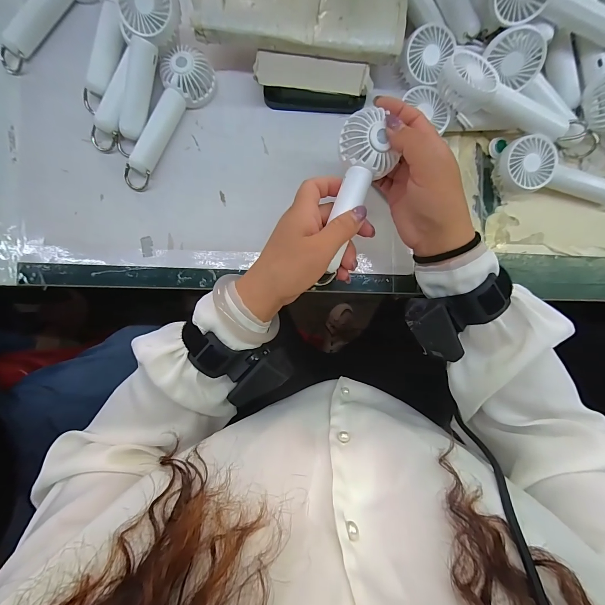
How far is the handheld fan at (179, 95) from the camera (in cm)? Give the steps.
Endpoints: (192, 47), (142, 191)
Physical span ≈ 16.9 cm
Span in pixels = √((192 − 142)² + (191 − 47)²) = 152 px
Focal length ≈ 300 px
Depth = focal length × physical span ÷ span in pixels = 300 × 16.9 ÷ 152 = 33.4 cm
